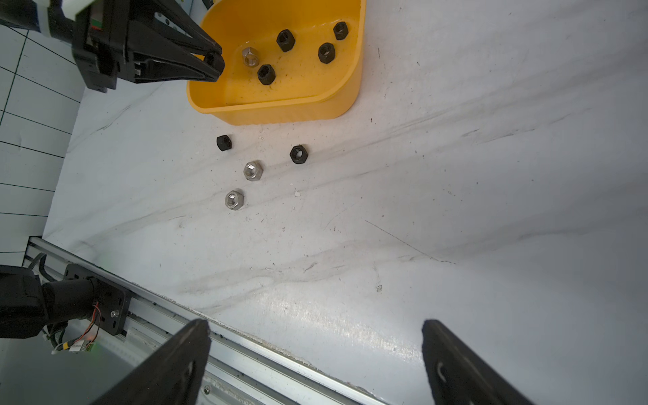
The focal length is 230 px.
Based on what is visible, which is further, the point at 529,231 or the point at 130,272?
the point at 130,272

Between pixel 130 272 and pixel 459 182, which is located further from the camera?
pixel 130 272

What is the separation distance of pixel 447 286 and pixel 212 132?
384mm

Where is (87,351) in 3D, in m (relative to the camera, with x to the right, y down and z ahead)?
(-0.404, 0.245, 0.400)

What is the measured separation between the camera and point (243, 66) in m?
0.367

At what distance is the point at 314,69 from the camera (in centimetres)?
31.8

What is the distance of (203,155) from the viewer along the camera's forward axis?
1.225 ft

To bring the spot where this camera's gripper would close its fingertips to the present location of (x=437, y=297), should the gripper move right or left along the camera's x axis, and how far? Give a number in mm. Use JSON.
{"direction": "right", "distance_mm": 123}

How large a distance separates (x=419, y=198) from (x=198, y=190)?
1.065 feet

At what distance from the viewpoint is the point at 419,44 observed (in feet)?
0.893

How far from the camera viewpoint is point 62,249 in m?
0.479

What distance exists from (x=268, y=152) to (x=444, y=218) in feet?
0.778

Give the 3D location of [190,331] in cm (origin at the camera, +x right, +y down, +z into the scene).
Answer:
(-4.6, 4.5, 8.4)

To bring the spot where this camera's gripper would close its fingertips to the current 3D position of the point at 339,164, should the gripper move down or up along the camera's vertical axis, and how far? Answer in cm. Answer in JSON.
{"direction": "up", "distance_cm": 9.6}

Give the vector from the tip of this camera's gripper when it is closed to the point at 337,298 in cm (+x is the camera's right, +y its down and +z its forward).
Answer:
(2.5, 5.3, 16.8)

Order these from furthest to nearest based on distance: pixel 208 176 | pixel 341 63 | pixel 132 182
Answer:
pixel 132 182
pixel 208 176
pixel 341 63

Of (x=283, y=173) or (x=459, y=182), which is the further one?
(x=283, y=173)

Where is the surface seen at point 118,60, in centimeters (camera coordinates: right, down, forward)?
(-17.6, -11.8, 20.2)

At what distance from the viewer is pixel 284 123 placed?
1.071 feet

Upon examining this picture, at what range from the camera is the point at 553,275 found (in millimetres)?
200

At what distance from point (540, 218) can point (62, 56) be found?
0.978 meters

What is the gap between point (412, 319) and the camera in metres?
0.234

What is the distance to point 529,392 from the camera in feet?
0.638

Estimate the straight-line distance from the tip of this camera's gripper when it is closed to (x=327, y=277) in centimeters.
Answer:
17.9

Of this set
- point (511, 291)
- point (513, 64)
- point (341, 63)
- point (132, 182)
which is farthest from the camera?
point (132, 182)

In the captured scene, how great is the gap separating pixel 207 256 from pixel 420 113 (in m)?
0.340

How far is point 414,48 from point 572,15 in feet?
0.471
